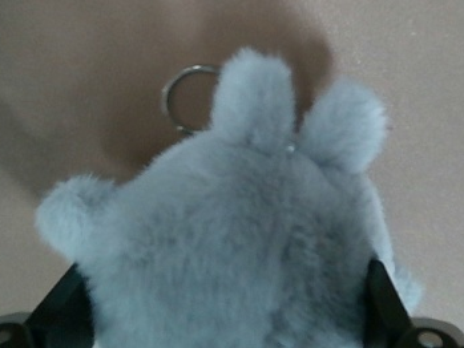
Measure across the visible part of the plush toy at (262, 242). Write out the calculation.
Actual span ≈ 8.3 cm
Endpoints: (94, 319), (375, 191)
Span in pixels = √((375 − 94)² + (319 − 191)²) = 309 px
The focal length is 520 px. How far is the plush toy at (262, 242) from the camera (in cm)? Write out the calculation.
Distance from the camera = focal length × actual span ÷ span in pixels = 520 × 8.3 ÷ 309 = 14.0 cm
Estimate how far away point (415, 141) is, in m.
0.175
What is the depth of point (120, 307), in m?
0.126
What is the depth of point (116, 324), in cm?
12.6
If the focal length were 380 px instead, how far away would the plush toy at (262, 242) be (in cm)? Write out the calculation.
Distance from the camera = focal length × actual span ÷ span in pixels = 380 × 8.3 ÷ 309 = 10.2 cm
